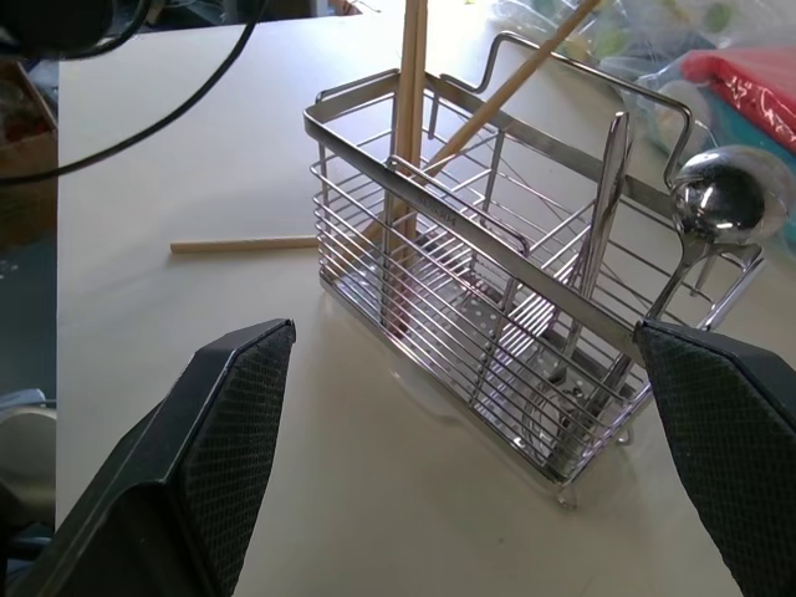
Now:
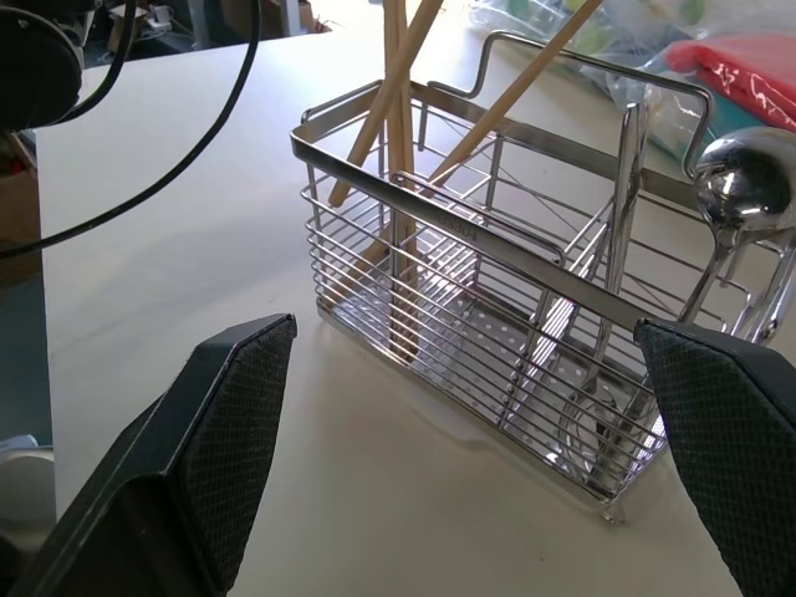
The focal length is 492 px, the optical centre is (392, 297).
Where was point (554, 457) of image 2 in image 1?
[518, 440]
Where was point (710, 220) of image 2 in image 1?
[682, 230]
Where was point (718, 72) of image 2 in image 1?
[730, 85]
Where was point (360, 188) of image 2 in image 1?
[361, 169]
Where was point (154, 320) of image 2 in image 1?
[159, 280]
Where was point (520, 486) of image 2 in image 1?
[487, 464]
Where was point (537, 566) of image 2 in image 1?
[493, 536]
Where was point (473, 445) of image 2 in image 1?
[447, 422]
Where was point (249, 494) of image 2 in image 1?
on the gripper
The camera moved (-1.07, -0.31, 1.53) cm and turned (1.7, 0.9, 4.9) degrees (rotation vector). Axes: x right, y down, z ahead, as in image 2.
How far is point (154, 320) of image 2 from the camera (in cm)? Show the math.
Match in image 1: (159, 280)
Lens distortion: small
With the camera's turn undone = (159, 280) rotated by (-1.7, -0.9, -4.9) degrees = (149, 315)
Shift in x = 149 - 154 = -5 px, too small to triangulate
Depth ~ 33.6 cm
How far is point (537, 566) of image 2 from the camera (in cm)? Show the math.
Match in image 1: (493, 536)
Lens distortion: small
With the camera's turn undone = (493, 536) rotated by (-1.7, -0.9, -4.9) degrees = (507, 544)
Shift in x = 507 - 537 = -30 px
Pixels from centre = 507 - 392 = 115 px
Depth = (focal length * move right - pixels from centre * move ahead) / shift = (492 * (-1.07) - 115 * 1.53) / (-30) = (-526.44 - 175.95) / (-30) = -702.39 / (-30) = 23.4 cm
